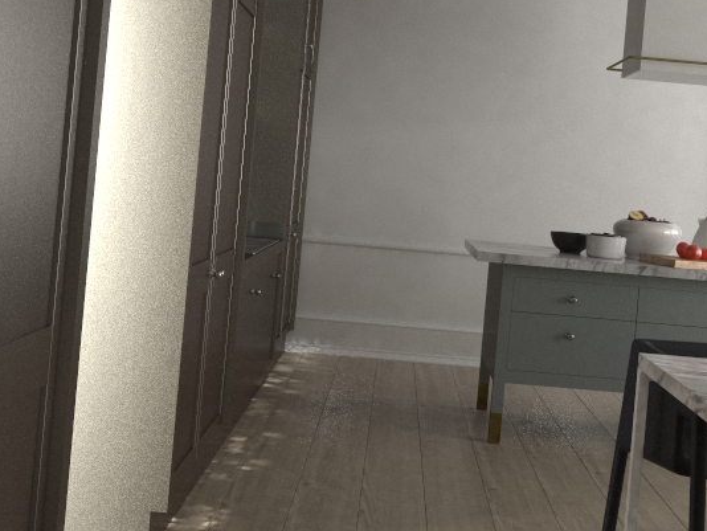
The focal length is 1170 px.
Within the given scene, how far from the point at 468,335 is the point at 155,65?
146 inches

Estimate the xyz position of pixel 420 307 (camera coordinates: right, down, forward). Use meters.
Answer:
(0.36, 0.22, 6.31)

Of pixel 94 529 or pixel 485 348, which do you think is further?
pixel 485 348

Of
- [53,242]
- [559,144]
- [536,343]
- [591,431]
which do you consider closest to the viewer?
[53,242]

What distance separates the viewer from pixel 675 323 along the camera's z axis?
173 inches

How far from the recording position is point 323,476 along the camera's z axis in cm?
381

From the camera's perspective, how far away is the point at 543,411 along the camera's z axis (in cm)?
519

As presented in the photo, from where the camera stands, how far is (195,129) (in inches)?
112

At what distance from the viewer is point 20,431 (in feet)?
5.78

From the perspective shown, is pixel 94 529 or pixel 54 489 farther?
pixel 94 529

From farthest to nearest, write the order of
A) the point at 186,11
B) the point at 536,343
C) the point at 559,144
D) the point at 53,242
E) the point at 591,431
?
the point at 559,144, the point at 591,431, the point at 536,343, the point at 186,11, the point at 53,242

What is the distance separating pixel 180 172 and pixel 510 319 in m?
1.92

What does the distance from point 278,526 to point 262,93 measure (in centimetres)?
245

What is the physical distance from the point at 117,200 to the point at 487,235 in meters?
3.64

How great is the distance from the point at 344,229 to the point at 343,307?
0.42 metres

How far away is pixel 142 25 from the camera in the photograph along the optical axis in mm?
2827

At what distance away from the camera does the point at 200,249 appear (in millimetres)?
3200

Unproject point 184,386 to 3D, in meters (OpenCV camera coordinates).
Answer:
(-0.44, 0.32, 3.17)

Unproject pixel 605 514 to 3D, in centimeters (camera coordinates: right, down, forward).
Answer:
(70, 68, 327)

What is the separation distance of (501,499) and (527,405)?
1.64 meters

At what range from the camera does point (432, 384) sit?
18.5ft

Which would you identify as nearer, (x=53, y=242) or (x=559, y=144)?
(x=53, y=242)

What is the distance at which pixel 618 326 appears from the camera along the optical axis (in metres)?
4.41
